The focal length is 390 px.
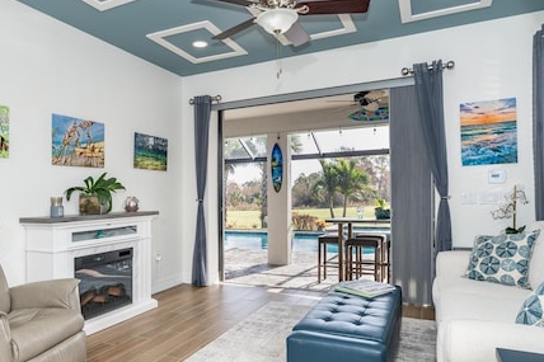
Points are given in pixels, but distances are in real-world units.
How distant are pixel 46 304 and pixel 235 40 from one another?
3376 millimetres

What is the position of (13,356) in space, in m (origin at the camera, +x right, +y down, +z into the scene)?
(-1.43, 0.97, 1.99)

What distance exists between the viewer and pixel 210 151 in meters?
5.70

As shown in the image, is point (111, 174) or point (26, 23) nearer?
point (26, 23)

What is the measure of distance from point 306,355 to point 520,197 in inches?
122

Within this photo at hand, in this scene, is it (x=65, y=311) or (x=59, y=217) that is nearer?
(x=65, y=311)

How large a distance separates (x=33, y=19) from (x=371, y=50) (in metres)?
3.65

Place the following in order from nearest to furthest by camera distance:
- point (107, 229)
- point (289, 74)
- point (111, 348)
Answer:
1. point (111, 348)
2. point (107, 229)
3. point (289, 74)

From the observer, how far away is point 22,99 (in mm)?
3358

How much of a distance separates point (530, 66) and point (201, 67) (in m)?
3.84

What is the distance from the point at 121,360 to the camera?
2.87 metres

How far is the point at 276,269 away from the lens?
6838mm

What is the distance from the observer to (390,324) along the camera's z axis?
7.92ft

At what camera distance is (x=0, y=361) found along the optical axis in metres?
1.93

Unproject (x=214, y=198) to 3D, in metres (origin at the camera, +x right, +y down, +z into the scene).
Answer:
(-0.87, 0.27, 5.70)

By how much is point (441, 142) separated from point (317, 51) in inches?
73.0

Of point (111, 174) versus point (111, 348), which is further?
point (111, 174)

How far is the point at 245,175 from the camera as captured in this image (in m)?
10.2

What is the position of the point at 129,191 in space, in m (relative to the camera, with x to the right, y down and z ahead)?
(-1.77, 0.13, 4.63)

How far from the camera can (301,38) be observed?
3476mm

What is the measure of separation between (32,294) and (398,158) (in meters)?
3.91

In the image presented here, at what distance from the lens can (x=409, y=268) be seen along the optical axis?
4.55 metres

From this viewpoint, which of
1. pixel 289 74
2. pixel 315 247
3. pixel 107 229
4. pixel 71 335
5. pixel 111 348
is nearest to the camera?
pixel 71 335
